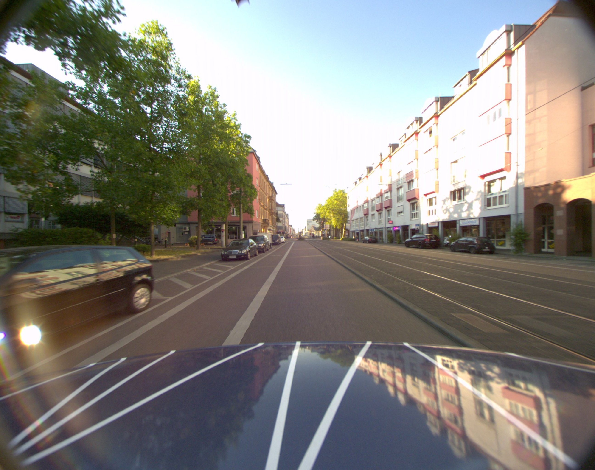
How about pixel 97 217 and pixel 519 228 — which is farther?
pixel 97 217

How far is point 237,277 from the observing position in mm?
8685

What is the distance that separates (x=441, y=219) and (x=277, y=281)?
24940 mm

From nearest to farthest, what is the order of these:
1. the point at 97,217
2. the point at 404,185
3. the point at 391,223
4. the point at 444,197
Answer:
1. the point at 97,217
2. the point at 444,197
3. the point at 404,185
4. the point at 391,223

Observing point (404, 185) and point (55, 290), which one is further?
point (404, 185)

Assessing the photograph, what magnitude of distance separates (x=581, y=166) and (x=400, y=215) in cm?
1967

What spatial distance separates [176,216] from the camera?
47.5 ft

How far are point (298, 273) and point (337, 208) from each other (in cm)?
7201

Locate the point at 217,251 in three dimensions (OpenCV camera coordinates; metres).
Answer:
(-7.96, 1.34, 20.42)

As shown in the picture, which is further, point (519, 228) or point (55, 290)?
point (519, 228)

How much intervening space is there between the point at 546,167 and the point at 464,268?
15.4m

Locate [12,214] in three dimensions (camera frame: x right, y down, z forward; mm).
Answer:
(-23599, -1927, 17235)

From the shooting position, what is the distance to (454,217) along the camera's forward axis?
23.6 m

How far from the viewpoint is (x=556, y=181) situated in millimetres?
13638

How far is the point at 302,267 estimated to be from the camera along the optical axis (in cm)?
1084

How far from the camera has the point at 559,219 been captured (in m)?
13.5

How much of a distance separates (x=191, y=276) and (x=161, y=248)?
61.4 feet

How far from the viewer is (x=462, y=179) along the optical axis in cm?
2147

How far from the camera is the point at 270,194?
59703 mm

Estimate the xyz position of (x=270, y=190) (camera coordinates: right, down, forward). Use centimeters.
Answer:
(-805, -1335, 5951)

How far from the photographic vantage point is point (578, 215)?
15668 millimetres

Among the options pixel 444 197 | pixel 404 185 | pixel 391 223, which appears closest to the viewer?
pixel 444 197

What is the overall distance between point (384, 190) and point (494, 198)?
21.7m
